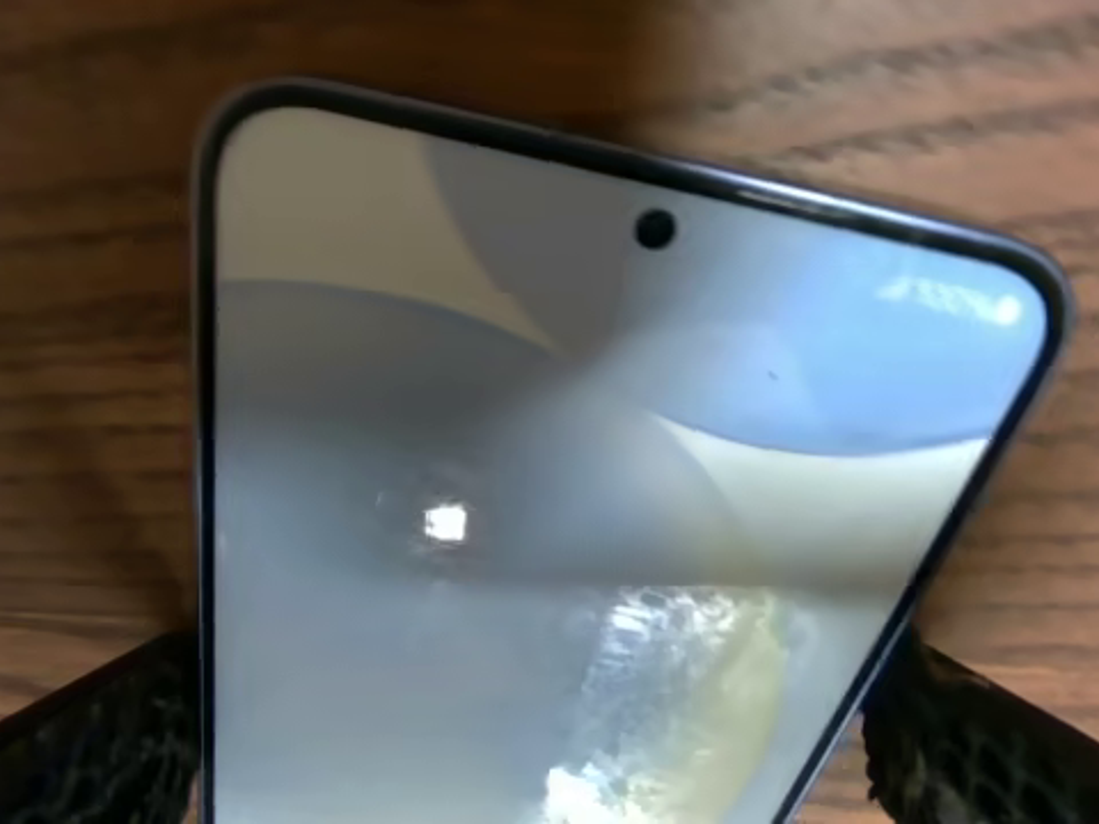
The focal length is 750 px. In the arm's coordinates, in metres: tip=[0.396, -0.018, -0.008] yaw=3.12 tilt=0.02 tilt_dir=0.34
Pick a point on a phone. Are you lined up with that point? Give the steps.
Phone: pixel (619, 387)
Spot straight below the gripper: (543, 676)
Gap right in the image ≈ 0.007 m
Gap up in the image ≈ 0.041 m
Image right, in the arm's axes = (cos(yaw), sin(yaw)) = (cos(3.12), sin(3.12)) = (-1.000, 0.022)
Image up, in the arm's axes = (-sin(yaw), cos(yaw)) = (-0.022, -1.000)
Move = gap right · image right + gap up · image up = 0.007 · (-1.000, 0.022) + 0.041 · (-0.022, -1.000) = (-0.008, -0.041) m
Goal = tip + move = (0.396, -0.018) + (-0.008, -0.041) = (0.388, -0.059) m
Distance to move = √((-0.008)² + (-0.041)²) = 0.042 m
Lined up (within 0.02 m)? 0.042 ≥ 0.02, so no
